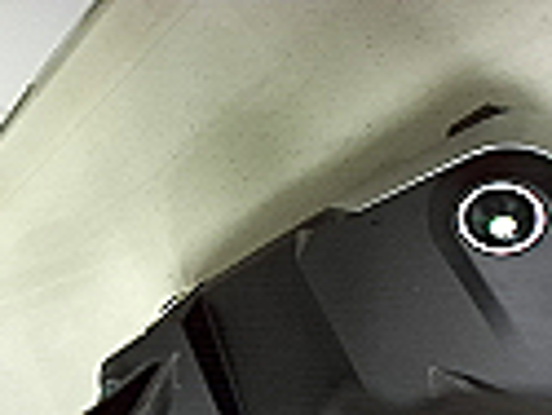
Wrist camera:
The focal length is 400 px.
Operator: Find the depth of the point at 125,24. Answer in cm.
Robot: 78.7 cm
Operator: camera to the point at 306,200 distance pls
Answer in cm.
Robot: 68.4 cm
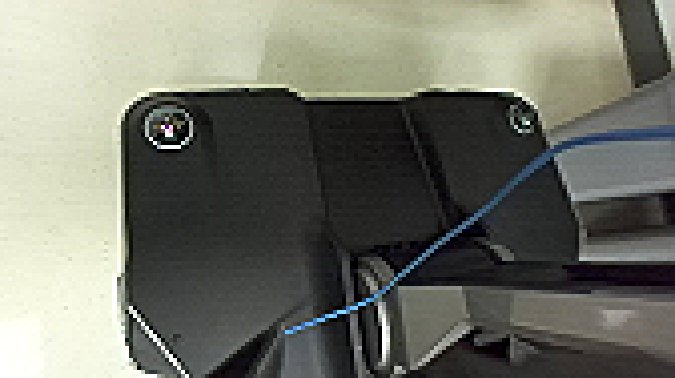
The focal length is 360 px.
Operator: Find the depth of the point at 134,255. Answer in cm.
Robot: 38.9 cm
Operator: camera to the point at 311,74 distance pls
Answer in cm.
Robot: 83.8 cm
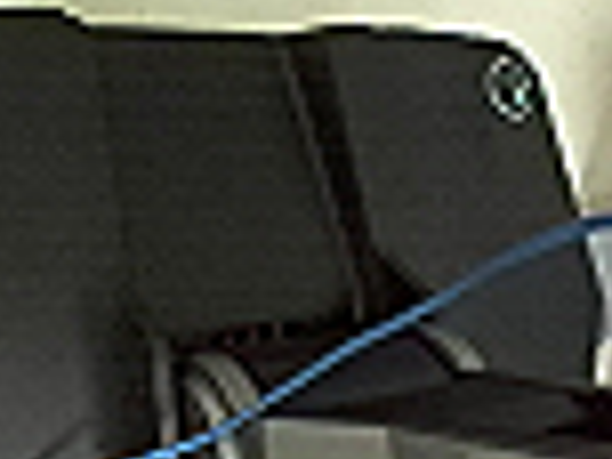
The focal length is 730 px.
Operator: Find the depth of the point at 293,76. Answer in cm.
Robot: 60.0 cm
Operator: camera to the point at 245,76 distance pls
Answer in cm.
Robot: 58.0 cm
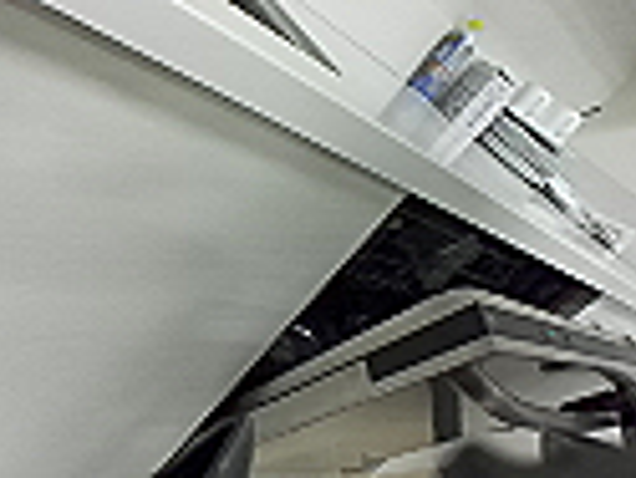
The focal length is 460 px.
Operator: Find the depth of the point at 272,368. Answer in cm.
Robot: 61.5 cm
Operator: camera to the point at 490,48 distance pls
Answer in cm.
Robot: 116.1 cm
